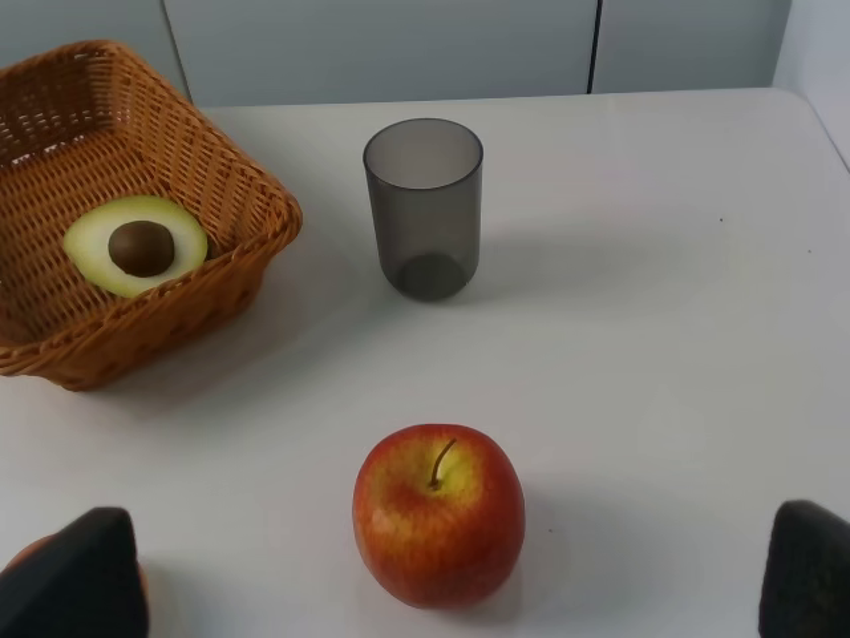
### How far is it from the fingertips to the red apple at (438, 513), in cm? Just the number.
22.2

